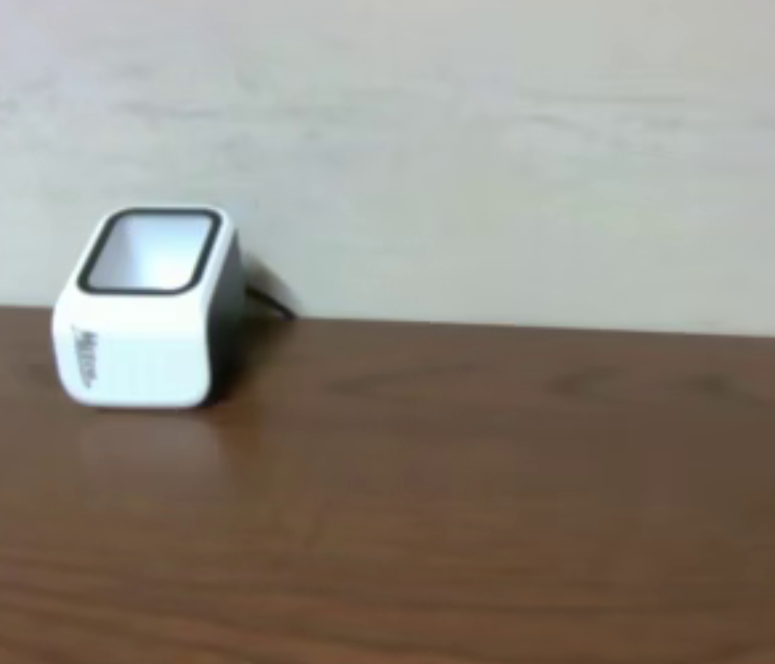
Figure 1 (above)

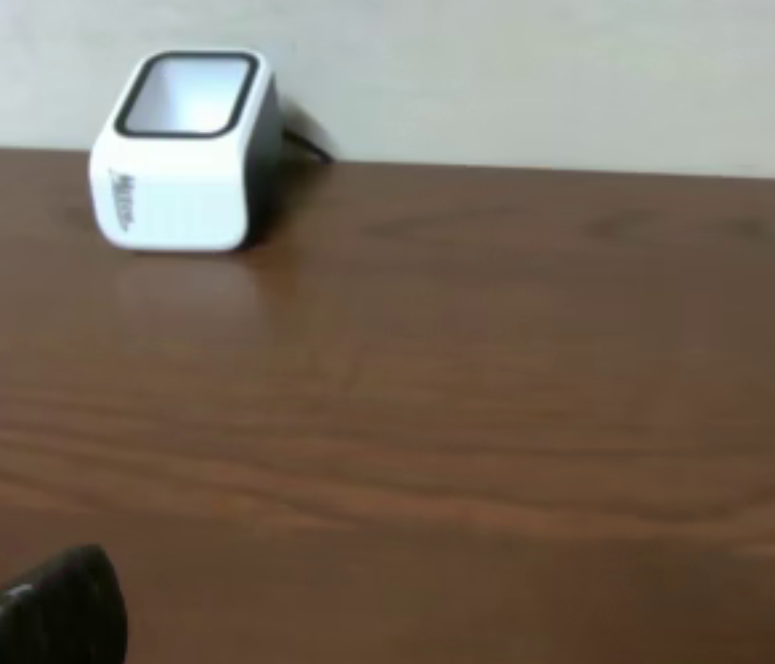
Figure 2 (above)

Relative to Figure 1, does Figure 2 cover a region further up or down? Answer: down
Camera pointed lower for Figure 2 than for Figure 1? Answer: yes
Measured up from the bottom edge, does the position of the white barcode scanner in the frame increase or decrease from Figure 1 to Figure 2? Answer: increase
